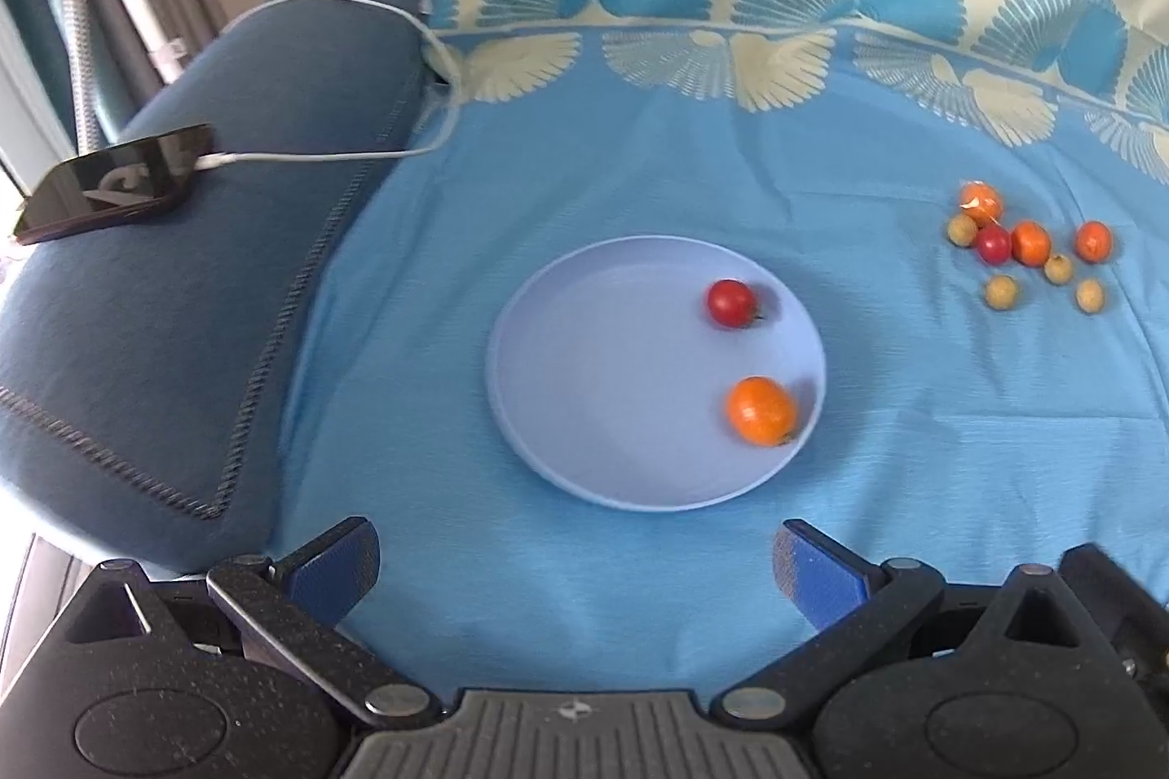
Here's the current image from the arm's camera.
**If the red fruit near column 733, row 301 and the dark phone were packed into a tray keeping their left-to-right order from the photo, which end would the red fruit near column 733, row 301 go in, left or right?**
right

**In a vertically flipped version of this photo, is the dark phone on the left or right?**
left

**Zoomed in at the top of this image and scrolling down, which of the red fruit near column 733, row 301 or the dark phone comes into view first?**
the dark phone

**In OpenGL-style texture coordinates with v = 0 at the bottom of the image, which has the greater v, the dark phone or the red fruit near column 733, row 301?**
the dark phone

